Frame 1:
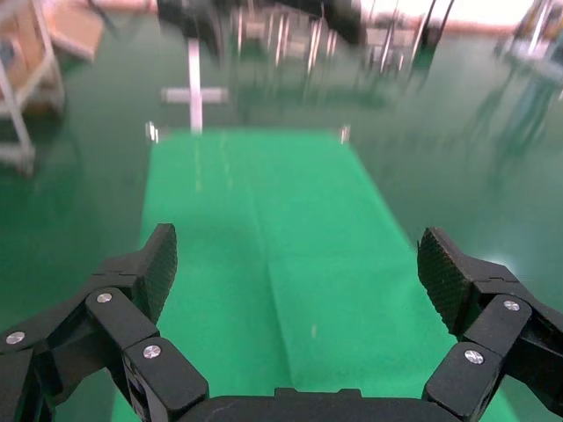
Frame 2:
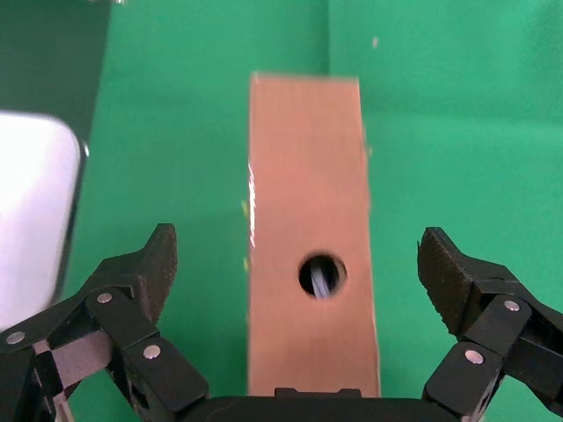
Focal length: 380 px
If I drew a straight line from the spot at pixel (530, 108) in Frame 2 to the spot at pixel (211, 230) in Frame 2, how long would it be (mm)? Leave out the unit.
395

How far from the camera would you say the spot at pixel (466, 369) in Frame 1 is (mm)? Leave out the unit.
79

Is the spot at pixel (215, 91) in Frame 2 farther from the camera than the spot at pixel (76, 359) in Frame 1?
Yes

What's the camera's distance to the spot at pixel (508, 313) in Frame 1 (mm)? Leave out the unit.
98

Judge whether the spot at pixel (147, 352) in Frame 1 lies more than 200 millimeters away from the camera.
No

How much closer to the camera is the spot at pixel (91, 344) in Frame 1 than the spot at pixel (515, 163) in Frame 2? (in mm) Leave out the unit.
341

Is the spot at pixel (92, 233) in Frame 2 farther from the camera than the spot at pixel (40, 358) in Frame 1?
Yes

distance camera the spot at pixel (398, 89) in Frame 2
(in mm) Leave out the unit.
457

